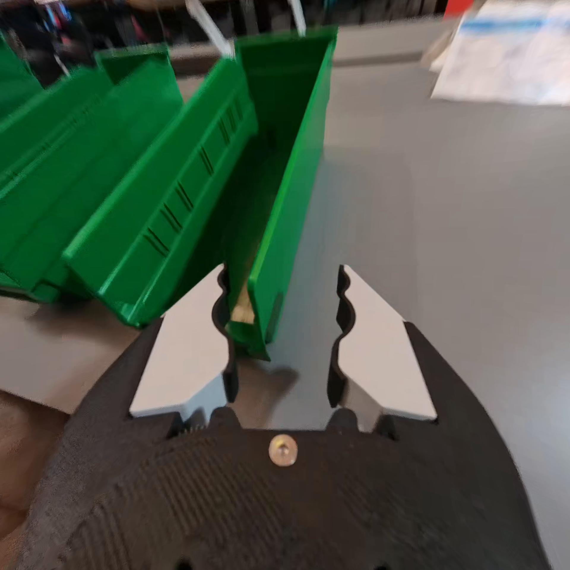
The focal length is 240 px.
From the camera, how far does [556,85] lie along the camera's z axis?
0.294m

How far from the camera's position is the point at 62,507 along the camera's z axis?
0.148 feet

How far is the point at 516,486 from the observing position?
4.8 centimetres

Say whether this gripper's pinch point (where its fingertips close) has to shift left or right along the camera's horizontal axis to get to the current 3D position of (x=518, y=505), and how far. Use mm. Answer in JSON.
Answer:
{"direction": "right", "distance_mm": 45}

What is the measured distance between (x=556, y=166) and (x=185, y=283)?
1.193ft

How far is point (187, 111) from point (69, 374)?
0.760ft

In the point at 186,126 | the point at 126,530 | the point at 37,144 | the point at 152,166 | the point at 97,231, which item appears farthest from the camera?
the point at 37,144

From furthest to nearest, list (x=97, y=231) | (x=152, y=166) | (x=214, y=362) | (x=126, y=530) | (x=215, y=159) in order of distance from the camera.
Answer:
(x=215, y=159)
(x=152, y=166)
(x=97, y=231)
(x=214, y=362)
(x=126, y=530)

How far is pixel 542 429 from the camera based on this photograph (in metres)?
0.137

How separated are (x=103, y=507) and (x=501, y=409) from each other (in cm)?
19.6

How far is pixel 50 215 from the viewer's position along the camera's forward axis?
18.4 centimetres

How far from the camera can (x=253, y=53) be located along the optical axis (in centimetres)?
24.2

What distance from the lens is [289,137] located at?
0.297 metres

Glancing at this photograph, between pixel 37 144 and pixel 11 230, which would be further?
pixel 37 144

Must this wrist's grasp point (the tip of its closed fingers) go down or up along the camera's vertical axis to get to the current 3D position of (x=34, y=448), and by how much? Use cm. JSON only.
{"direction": "down", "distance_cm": 16.8}

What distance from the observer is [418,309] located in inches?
7.20

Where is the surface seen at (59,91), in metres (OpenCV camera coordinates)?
(-0.241, -0.207, 0.255)

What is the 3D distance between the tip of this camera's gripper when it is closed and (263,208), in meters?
0.130

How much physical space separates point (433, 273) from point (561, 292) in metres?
0.083

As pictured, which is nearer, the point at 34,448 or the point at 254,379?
the point at 254,379

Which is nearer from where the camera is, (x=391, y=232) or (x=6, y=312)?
(x=391, y=232)

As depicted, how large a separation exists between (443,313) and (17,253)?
31.0 centimetres

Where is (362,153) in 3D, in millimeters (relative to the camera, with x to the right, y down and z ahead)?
(92, -157, 286)

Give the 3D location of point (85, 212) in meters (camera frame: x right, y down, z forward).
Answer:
(-0.175, -0.063, 0.210)

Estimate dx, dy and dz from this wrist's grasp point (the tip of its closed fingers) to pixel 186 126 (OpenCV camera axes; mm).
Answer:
(-75, -106, 29)

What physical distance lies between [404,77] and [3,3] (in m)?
2.616

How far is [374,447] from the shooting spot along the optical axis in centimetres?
5.0
